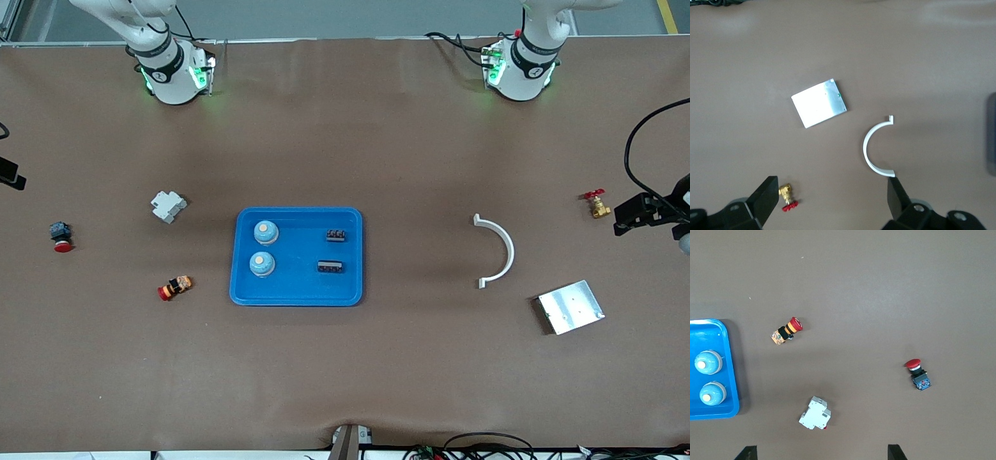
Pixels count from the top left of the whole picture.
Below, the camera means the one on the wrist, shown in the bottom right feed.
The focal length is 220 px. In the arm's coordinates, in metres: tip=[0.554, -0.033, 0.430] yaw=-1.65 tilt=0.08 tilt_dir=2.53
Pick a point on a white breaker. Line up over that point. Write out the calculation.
White breaker: at (814, 413)
Going straight down, the gripper lands at: (838, 360)
Gap right in the picture ≈ -0.063 m
Gap up in the picture ≈ -0.136 m
Picture right, in the arm's axes = (cos(yaw), sin(yaw)) = (cos(-1.65), sin(-1.65)) = (-0.079, -0.997)
Picture up, in the arm's axes = (-sin(yaw), cos(yaw)) = (0.997, -0.079)
Move = gap right × picture right + gap up × picture up = -0.063 × (-0.079, -0.997) + (-0.136) × (0.997, -0.079) = (-0.131, 0.074) m
New position = tip + move = (0.554, -0.033) + (-0.131, 0.074) = (0.423, 0.041) m
Length of the move = √((-0.131)² + 0.074²) = 0.150 m
Lined up already (within 0.02 m)? 0.150 ≥ 0.02, so no
